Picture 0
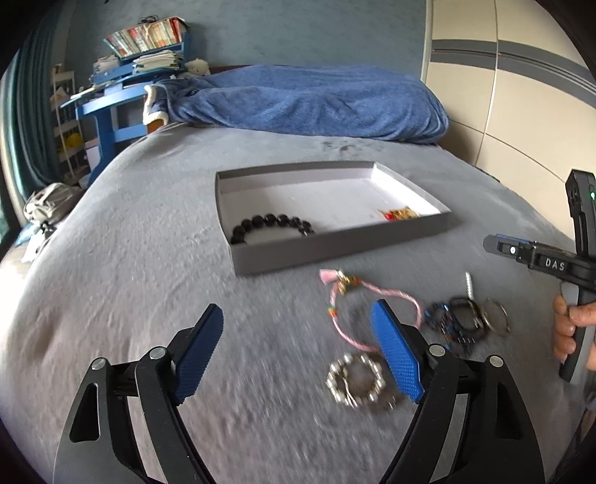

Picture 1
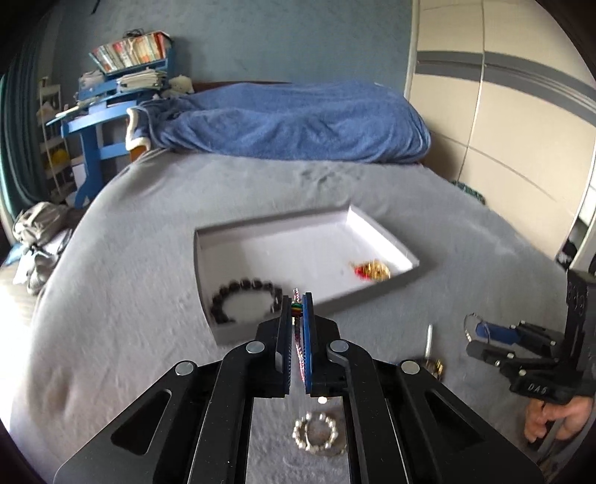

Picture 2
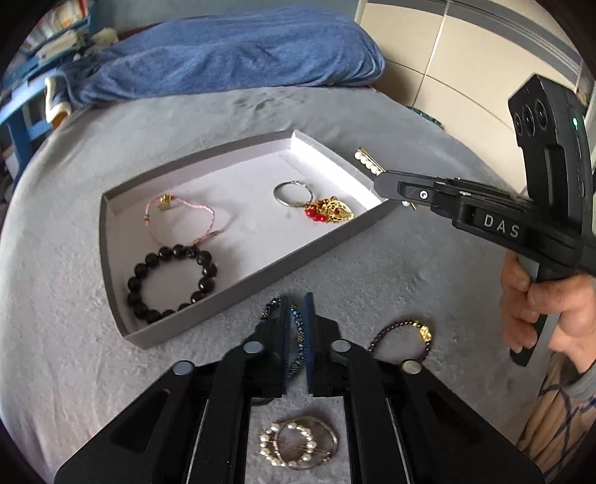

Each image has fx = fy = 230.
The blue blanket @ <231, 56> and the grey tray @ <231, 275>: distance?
Around 79.9cm.
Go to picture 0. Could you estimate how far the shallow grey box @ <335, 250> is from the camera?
Around 22.0cm.
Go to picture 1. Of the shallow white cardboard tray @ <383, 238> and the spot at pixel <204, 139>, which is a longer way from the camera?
The spot at pixel <204, 139>.
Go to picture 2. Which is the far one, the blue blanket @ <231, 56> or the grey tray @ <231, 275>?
The blue blanket.
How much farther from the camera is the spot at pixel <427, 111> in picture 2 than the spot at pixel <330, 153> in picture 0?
56.3cm.
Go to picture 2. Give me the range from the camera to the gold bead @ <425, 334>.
Around 18.2cm.
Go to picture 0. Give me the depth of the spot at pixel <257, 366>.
Around 13.7cm.
